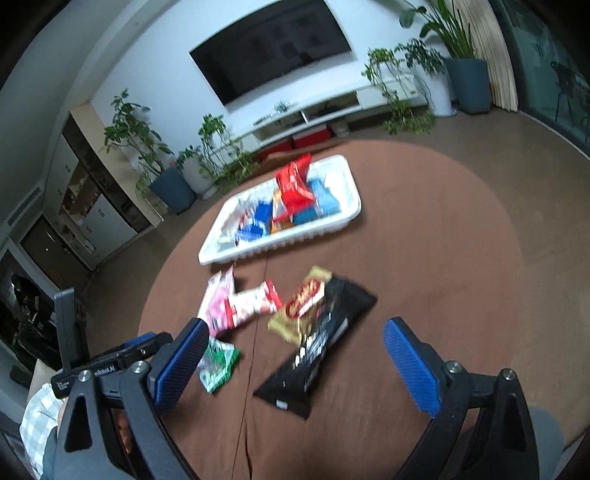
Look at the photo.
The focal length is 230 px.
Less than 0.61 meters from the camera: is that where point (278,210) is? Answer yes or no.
Yes

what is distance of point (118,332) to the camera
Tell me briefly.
Looks like 1.48 meters.

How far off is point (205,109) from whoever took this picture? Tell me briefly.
Depth: 1.81 meters.

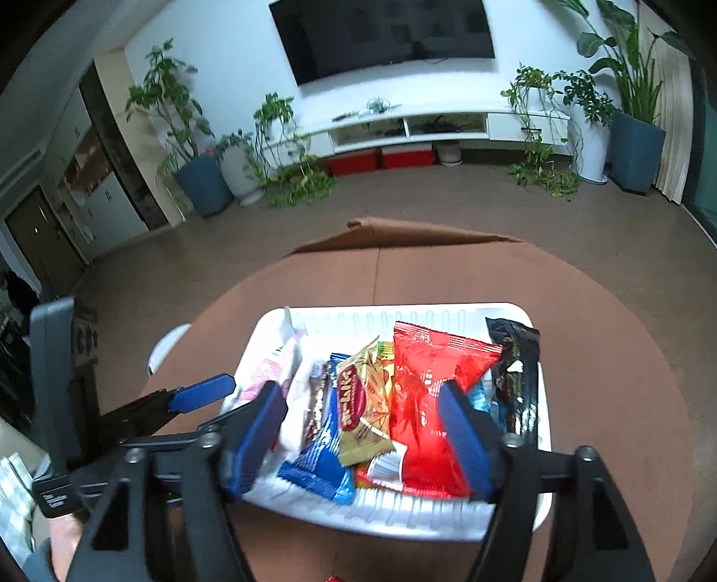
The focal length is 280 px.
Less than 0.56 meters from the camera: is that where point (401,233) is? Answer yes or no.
Yes

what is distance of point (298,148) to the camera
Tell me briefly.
Looks like 1.67 meters.

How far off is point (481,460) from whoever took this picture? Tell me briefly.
Depth: 0.06 meters.

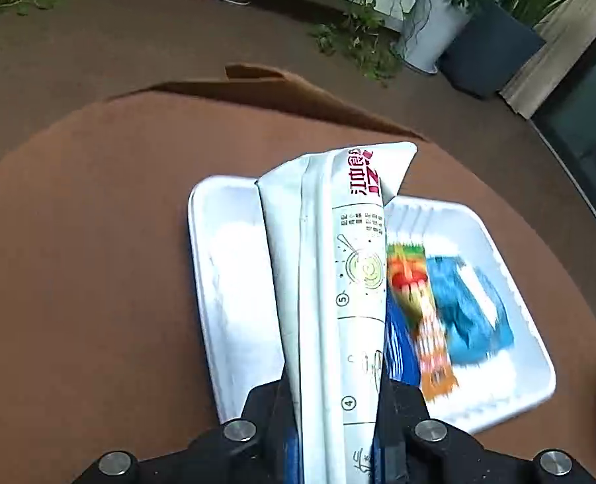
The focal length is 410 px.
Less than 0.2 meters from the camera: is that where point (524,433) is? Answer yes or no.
No

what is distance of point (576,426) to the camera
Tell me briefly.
Looks like 0.31 meters.

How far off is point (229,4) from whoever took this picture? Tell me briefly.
Depth: 1.63 meters.

